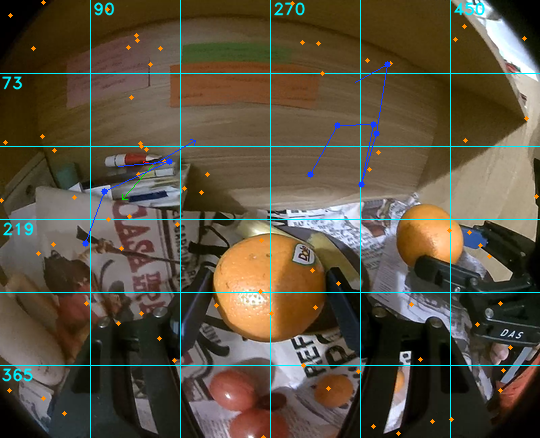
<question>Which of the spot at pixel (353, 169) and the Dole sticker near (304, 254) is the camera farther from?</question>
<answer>The spot at pixel (353, 169).</answer>
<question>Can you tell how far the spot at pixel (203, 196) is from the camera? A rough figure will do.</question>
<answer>319 mm, roughly.</answer>
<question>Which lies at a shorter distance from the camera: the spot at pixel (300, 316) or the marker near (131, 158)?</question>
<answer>The spot at pixel (300, 316) is nearer the lens.</answer>
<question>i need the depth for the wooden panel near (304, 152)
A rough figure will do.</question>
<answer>314 mm.</answer>
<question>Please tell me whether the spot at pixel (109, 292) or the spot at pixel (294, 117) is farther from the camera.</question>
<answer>The spot at pixel (294, 117), I'd say.</answer>
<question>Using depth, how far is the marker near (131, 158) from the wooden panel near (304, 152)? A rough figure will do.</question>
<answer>Estimated: 259 mm.</answer>
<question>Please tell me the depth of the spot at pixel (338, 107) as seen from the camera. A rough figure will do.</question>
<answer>Close to 277 mm.</answer>
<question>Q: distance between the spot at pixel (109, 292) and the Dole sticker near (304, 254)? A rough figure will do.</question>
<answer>About 242 mm.</answer>
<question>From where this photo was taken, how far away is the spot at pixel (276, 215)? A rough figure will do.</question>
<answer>357 mm.</answer>
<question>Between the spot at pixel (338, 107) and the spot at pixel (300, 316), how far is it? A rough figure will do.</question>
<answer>Around 300 mm, point to point.</answer>
